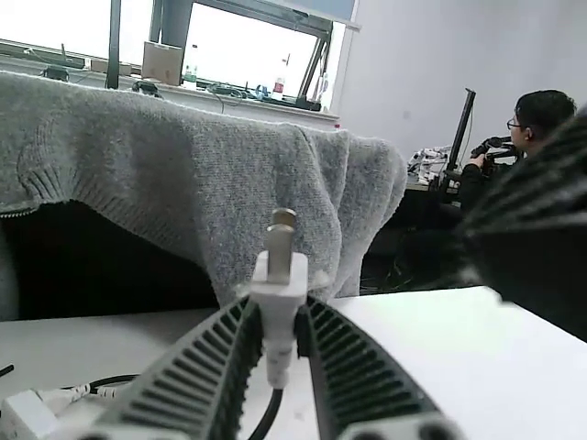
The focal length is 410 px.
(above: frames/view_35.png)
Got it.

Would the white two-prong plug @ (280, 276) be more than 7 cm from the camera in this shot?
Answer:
Yes.
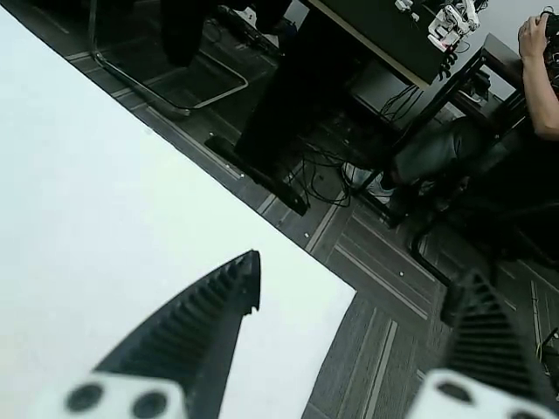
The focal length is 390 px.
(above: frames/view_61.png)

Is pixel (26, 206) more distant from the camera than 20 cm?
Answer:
Yes.
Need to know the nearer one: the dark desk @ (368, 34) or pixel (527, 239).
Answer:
The dark desk @ (368, 34).
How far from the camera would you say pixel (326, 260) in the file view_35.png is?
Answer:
43 cm.
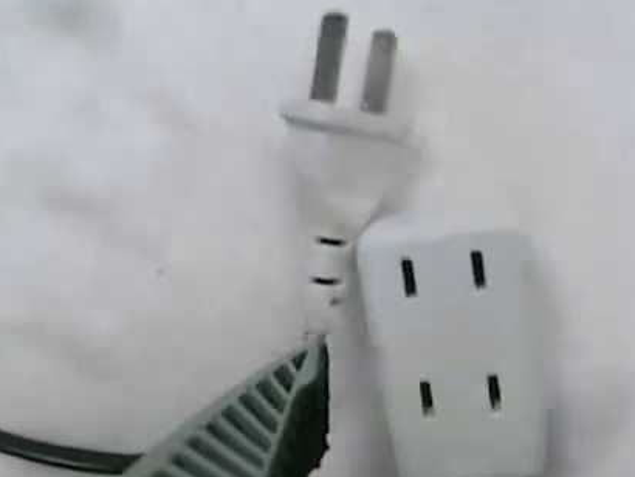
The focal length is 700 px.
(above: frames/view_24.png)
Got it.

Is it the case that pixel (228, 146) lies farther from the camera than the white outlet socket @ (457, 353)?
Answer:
Yes.
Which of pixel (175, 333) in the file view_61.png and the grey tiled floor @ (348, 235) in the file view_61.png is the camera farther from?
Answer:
The grey tiled floor @ (348, 235) in the file view_61.png.
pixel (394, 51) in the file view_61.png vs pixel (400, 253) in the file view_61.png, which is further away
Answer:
Pixel (400, 253) in the file view_61.png.
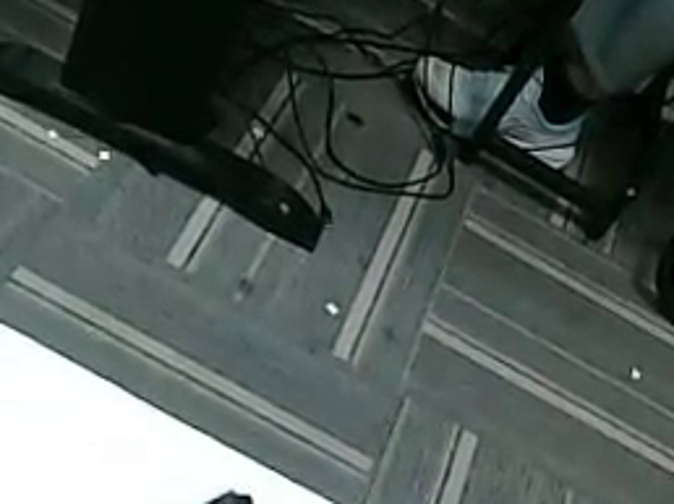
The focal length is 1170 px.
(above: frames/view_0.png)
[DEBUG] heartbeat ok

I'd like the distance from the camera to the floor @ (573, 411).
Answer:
144 cm.
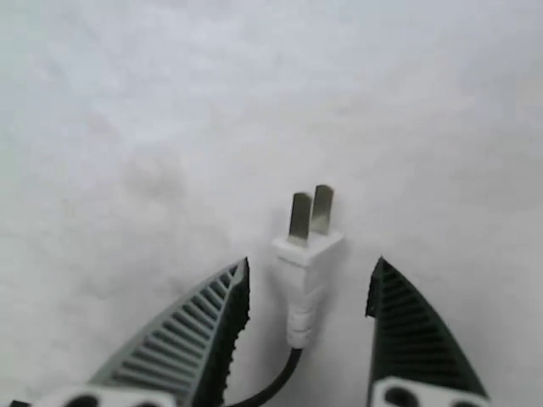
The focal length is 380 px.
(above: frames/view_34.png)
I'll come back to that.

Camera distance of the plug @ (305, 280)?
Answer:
14 cm.
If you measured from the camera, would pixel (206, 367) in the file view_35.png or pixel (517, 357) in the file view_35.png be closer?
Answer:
Pixel (206, 367) in the file view_35.png.
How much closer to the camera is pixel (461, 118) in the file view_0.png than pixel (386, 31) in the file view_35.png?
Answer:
139 cm.
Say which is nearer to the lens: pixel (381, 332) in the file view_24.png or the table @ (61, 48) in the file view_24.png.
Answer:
Pixel (381, 332) in the file view_24.png.
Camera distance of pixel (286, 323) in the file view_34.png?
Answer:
16 cm.
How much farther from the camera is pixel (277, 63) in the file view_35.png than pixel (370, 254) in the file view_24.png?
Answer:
291 cm.
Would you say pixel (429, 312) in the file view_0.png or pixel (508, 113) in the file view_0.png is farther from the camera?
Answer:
Pixel (508, 113) in the file view_0.png.
